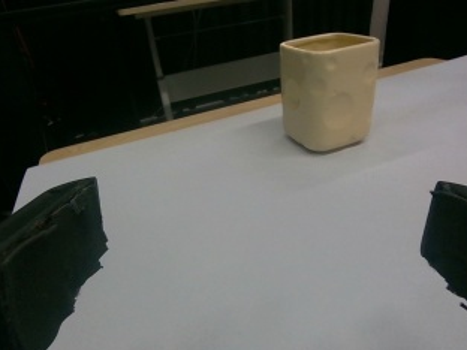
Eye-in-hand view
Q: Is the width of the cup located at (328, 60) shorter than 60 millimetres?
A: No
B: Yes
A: A: No
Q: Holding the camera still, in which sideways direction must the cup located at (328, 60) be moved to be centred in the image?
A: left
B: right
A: A: left
